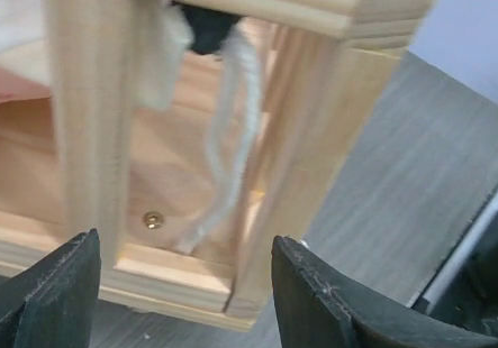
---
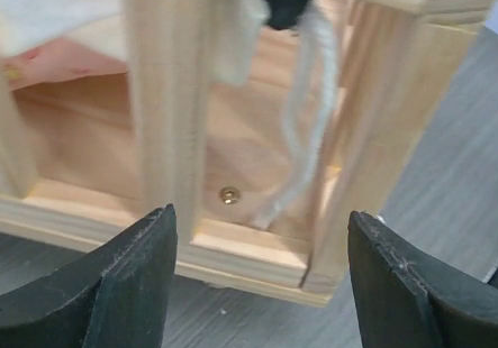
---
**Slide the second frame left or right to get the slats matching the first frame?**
Left.

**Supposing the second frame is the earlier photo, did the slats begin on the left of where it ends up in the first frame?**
No.

